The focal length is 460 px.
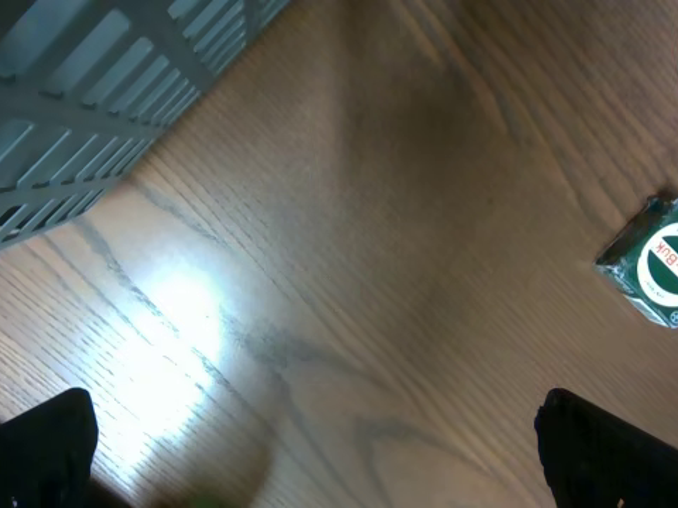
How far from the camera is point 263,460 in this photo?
1.081 feet

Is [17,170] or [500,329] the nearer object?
[17,170]

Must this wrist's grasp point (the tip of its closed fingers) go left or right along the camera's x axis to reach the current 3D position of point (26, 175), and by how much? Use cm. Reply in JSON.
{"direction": "left", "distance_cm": 10.1}

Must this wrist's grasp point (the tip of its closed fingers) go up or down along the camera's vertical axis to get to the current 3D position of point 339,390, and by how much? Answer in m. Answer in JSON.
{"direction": "down", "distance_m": 0.063}

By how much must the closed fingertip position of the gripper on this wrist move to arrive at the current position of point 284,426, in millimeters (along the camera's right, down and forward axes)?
(-33, 90, 232)

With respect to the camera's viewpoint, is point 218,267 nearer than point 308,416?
Yes

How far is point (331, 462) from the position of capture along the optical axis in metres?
0.34

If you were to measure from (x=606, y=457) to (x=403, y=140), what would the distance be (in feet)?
0.83

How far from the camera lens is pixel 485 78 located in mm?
303

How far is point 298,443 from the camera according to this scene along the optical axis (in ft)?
1.08

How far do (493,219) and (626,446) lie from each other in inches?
10.21

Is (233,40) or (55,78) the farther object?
(233,40)

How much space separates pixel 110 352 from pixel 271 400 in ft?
0.38

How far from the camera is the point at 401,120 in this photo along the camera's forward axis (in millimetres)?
302

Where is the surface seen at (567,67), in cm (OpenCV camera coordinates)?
(14.9, -12.3, 30.7)

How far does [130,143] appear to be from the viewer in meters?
0.23

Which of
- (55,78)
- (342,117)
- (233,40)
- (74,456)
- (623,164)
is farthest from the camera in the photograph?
(623,164)

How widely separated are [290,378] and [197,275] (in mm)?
97

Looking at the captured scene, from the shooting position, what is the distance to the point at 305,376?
1.059 ft

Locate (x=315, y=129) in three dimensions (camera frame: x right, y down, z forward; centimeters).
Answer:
(-1.6, -8.1, 29.8)

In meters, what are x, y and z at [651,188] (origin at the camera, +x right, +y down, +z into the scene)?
(0.215, -0.045, 0.326)

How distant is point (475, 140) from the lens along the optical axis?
309 millimetres

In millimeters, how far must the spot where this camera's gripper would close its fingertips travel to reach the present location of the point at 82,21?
101

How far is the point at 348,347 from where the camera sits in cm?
32.3

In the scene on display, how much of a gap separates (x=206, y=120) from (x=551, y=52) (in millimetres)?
228

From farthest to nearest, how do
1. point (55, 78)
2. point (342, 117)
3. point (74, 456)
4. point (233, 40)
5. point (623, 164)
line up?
1. point (623, 164)
2. point (342, 117)
3. point (233, 40)
4. point (55, 78)
5. point (74, 456)

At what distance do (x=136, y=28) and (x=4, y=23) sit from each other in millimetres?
50
